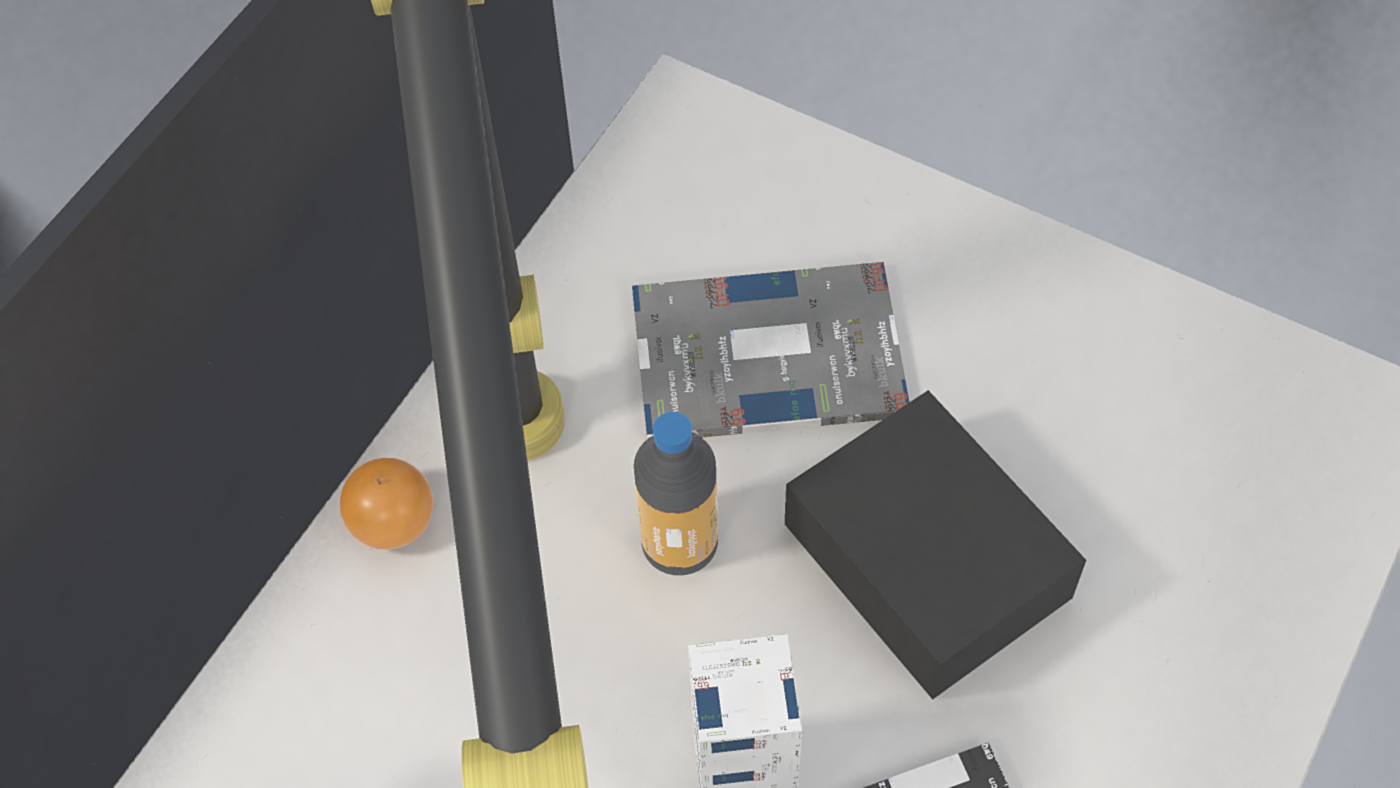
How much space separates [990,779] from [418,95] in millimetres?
723

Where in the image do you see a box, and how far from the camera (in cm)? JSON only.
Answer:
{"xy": [932, 542], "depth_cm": 151.4}

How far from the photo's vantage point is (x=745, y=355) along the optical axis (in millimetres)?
1684

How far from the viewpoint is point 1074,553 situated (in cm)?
150.7

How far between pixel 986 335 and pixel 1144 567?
0.262 m

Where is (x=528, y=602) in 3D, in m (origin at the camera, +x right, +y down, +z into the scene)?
(-0.098, 0.119, 1.064)

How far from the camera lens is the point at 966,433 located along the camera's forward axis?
1566mm

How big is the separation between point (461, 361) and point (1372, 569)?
87.8 centimetres

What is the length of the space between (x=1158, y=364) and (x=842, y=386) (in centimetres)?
28.9

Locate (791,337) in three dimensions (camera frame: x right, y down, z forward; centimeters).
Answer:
(8.3, -5.1, 169.2)

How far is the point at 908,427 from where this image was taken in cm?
157.0

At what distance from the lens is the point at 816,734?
1512 millimetres

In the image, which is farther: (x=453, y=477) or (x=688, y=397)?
(x=688, y=397)

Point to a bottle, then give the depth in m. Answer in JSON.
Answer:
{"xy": [676, 497], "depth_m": 1.468}

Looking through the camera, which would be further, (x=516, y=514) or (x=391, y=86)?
(x=391, y=86)

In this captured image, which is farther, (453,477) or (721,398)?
(721,398)

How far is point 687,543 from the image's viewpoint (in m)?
1.536

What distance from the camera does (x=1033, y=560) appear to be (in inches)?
59.23

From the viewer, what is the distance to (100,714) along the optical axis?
1.721m
